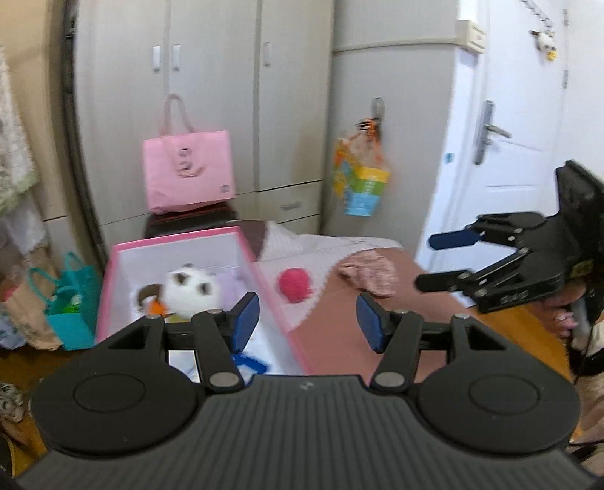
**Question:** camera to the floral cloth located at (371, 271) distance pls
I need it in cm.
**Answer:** 46.7 centimetres

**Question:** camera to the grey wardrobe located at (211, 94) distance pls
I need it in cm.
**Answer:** 90.9 centimetres

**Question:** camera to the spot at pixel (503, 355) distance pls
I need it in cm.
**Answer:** 5.7 centimetres

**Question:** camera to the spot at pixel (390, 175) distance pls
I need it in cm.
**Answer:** 94.3 centimetres

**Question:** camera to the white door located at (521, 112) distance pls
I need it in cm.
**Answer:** 75.7 centimetres

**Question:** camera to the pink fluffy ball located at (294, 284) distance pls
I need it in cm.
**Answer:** 44.6 centimetres

